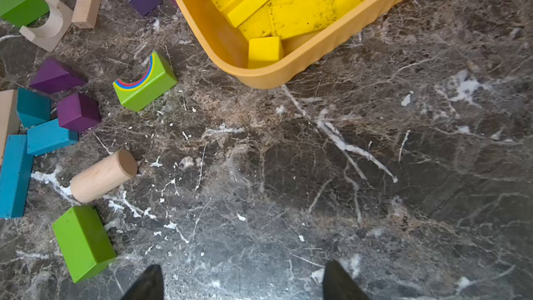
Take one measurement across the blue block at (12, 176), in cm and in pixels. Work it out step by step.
True span ~ 3.3 cm
Edge pixels: (0, 174), (29, 180)
Span in the image = sqrt((29 - 0)**2 + (180 - 174)**2) = 30 px
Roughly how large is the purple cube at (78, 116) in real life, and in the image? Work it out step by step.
True span ~ 4.1 cm
Edge pixels: (75, 93), (81, 131)
Span in the image = sqrt((81 - 75)**2 + (131 - 93)**2) = 38 px
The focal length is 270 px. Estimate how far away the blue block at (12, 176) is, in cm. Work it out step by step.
Distance from the camera = focal length * true span / span in the image = 270 * 3.3 / 30 = 29.7 cm
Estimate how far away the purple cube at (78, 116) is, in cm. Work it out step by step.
Distance from the camera = focal length * true span / span in the image = 270 * 4.1 / 38 = 29.1 cm
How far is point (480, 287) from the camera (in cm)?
20.0
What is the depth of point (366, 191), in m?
0.232
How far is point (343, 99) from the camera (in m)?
0.253
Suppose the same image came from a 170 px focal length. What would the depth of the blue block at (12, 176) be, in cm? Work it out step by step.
Distance from the camera = focal length * true span / span in the image = 170 * 3.3 / 30 = 18.7 cm
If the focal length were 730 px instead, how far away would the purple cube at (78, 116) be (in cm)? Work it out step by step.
Distance from the camera = focal length * true span / span in the image = 730 * 4.1 / 38 = 78.8 cm
